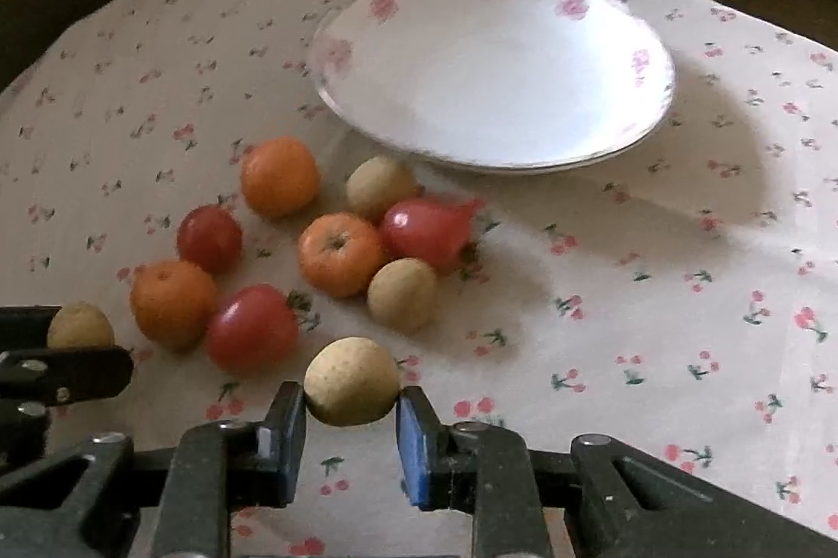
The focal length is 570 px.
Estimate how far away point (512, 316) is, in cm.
21.5
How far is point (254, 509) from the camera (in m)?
0.18
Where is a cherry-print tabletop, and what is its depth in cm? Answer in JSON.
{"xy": [726, 270], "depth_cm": 21.0}
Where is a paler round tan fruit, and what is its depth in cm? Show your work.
Position in the image: (350, 382)
Endpoints: (340, 340), (364, 425)
Span in the image = √((364 - 340)² + (425 - 340)²) = 88 px
Physical span ≈ 2.2 cm
Distance from the camera = focal length × physical span / span in the image = 570 × 2.2 / 88 = 14.2 cm
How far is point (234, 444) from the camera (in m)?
0.10
